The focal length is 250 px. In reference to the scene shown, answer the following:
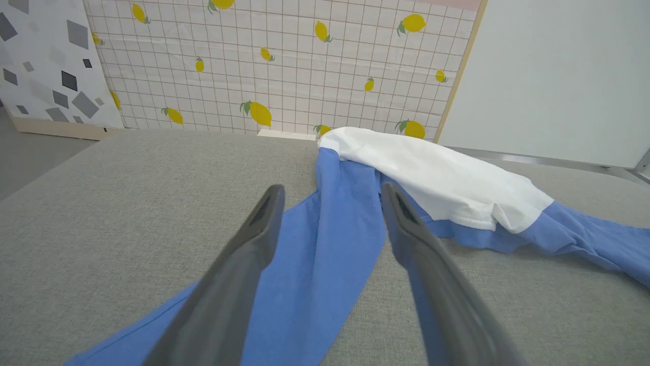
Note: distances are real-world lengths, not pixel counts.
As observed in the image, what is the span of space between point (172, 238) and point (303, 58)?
2.421ft

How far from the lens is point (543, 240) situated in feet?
0.768

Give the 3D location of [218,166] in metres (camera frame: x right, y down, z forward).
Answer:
(-0.145, -0.010, 0.342)

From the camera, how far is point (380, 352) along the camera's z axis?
173 mm

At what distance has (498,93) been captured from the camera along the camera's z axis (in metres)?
1.002

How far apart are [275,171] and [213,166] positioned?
0.287ft

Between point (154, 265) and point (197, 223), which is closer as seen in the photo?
point (154, 265)

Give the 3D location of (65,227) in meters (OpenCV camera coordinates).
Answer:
(-0.261, 0.055, 0.239)

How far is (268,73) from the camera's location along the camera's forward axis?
2.787 ft

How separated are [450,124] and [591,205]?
2.620 feet

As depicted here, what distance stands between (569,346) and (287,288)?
9.17 inches

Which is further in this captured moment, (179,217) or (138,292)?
(179,217)

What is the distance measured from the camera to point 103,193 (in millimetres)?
283

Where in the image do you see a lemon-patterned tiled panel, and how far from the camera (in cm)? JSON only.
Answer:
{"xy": [285, 65], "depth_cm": 83.4}

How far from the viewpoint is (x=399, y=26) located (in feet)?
2.481

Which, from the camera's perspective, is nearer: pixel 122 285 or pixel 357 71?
pixel 122 285

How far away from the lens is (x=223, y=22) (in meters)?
0.768

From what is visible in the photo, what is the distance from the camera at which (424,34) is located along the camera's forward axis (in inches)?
30.06
